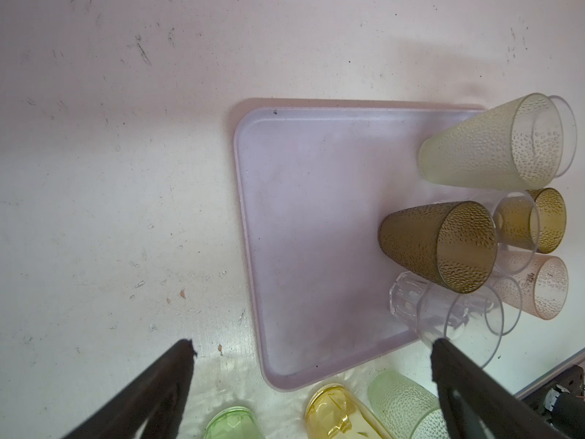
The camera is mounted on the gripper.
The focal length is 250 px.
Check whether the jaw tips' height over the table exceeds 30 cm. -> no
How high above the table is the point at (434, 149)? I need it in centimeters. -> about 2.5 cm
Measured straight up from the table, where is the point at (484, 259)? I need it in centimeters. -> about 9.4 cm
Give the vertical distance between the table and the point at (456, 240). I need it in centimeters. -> about 9.2 cm
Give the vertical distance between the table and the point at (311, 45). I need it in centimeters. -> about 0.0 cm
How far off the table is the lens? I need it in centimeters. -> about 24.8 cm
